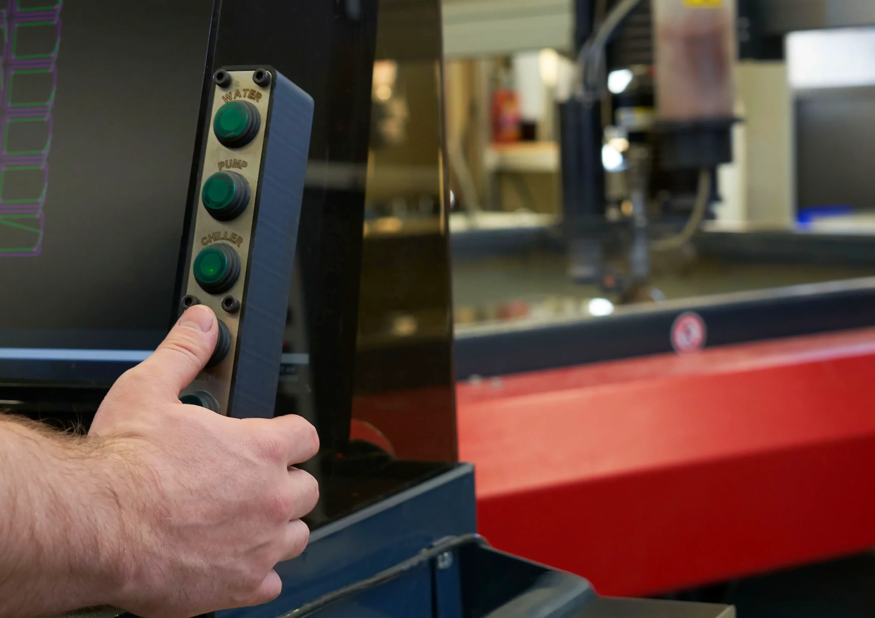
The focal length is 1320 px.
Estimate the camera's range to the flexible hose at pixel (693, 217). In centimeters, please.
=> around 182.9 cm
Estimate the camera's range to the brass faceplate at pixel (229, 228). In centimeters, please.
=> around 68.1 cm
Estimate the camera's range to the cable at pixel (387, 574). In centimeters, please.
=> around 77.6 cm
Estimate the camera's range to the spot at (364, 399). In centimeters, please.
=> around 86.5 cm
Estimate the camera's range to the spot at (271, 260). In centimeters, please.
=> around 69.0 cm
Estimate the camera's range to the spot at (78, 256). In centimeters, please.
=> around 77.2 cm
